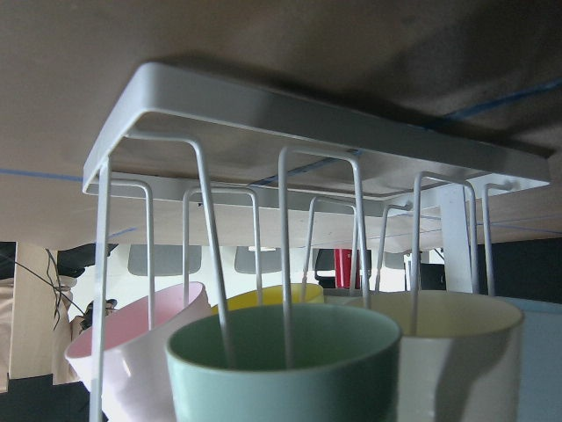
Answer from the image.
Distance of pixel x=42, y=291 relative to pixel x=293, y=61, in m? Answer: 1.234 m
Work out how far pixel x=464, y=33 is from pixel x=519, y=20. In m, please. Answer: 0.013 m
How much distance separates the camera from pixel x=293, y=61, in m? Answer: 0.120 m
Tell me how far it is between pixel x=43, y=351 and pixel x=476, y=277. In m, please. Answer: 1.184 m
